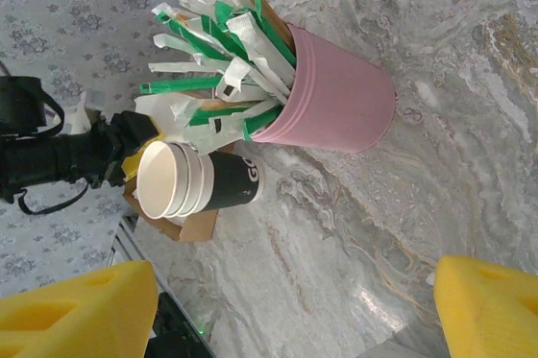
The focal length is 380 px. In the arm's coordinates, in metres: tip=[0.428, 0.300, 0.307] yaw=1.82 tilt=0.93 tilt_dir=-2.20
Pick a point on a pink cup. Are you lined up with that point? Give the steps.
Pink cup: at (342, 102)
Going straight down, the gripper lands at: (524, 231)
Gap right in the image: about -0.106 m
Gap up in the image: about 0.112 m
Image right, in the arm's axes = (cos(yaw), sin(yaw)) = (cos(1.82), sin(1.82)) = (-0.247, 0.969)
Image up, in the arm's axes = (-sin(yaw), cos(yaw)) = (-0.969, -0.247)
Move = gap right * image right + gap up * image up = -0.106 * (-0.247, 0.969) + 0.112 * (-0.969, -0.247) = (-0.082, -0.130) m
Target = tip + move = (0.428, 0.300) + (-0.082, -0.130) = (0.346, 0.170) m
Distance to move = sqrt((-0.082)^2 + (-0.130)^2) = 0.154 m
Lined up (within 0.02 m)? 0.154 >= 0.02, so no
